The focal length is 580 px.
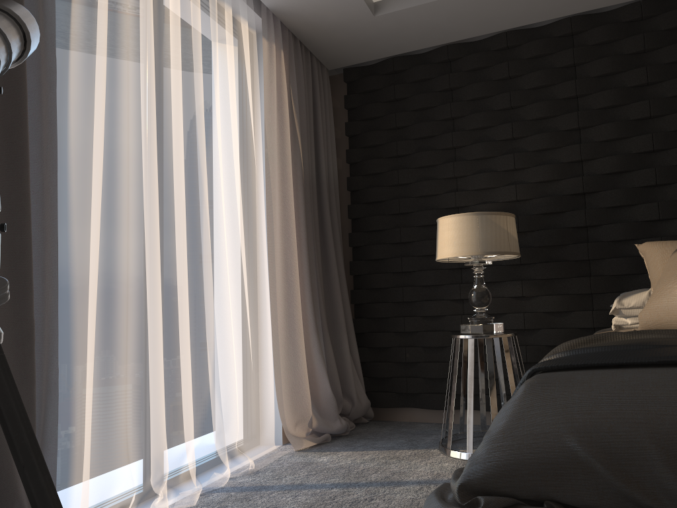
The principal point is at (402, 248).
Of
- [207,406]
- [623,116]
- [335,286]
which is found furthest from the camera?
[335,286]

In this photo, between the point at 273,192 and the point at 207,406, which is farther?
the point at 273,192

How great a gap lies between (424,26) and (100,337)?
2.62m

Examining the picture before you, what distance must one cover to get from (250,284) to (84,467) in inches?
52.2

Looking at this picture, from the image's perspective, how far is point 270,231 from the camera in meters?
3.22

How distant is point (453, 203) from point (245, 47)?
1.56m

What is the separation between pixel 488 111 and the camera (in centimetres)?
373

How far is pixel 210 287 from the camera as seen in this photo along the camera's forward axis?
258 cm

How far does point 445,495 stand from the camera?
146cm

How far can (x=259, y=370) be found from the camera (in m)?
3.09

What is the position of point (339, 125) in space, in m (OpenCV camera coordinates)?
(-0.46, -0.90, 4.28)

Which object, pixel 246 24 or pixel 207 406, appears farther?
pixel 246 24

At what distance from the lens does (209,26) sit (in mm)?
2775

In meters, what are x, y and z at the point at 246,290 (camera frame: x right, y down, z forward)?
(-0.79, 0.21, 2.93)

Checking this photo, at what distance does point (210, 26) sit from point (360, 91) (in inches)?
58.8

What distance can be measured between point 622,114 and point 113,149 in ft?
8.94

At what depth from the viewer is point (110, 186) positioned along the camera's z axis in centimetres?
210

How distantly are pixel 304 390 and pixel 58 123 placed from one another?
1.94 meters

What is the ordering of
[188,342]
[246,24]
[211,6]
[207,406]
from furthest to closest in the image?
[246,24] → [211,6] → [207,406] → [188,342]

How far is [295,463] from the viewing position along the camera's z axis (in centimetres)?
295

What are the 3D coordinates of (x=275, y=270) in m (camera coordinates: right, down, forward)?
(-0.71, 0.12, 3.24)

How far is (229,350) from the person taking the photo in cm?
275

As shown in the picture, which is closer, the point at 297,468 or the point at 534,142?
the point at 297,468
